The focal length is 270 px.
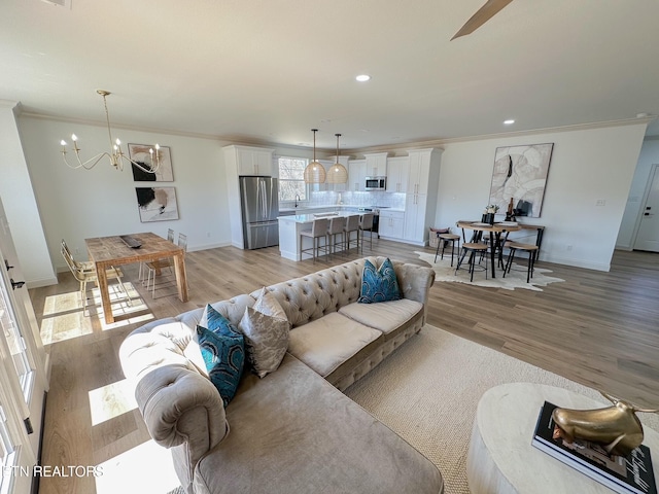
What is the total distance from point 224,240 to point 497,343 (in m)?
6.10

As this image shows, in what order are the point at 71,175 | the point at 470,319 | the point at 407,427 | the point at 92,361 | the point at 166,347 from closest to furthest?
the point at 166,347
the point at 407,427
the point at 92,361
the point at 470,319
the point at 71,175

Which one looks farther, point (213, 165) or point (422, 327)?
point (213, 165)

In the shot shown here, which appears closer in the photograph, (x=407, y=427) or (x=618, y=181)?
(x=407, y=427)

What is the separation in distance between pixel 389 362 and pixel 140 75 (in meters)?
3.71

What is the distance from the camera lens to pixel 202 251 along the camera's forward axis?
6219 mm

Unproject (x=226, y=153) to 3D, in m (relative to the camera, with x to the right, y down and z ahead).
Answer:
(-2.44, -2.20, 6.30)

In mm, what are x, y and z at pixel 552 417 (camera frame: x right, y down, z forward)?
(1057, 808, 1264)

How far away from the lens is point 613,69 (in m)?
2.50

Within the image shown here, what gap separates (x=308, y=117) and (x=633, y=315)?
5168 mm

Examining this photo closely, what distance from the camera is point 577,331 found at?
2914 millimetres

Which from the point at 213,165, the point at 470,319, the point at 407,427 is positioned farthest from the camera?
the point at 213,165

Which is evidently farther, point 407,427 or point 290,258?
point 290,258

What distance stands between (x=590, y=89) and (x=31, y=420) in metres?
5.64

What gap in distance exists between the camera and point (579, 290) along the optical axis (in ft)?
13.3

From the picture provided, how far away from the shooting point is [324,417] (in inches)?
49.8

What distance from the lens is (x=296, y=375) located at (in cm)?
155

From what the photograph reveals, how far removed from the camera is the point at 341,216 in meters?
5.61

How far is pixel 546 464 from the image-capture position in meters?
1.11

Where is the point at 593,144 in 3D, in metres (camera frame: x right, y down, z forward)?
(4.74, -1.84, 4.79)

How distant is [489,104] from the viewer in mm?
3611

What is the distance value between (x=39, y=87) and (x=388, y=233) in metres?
7.01

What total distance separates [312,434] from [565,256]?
644 centimetres
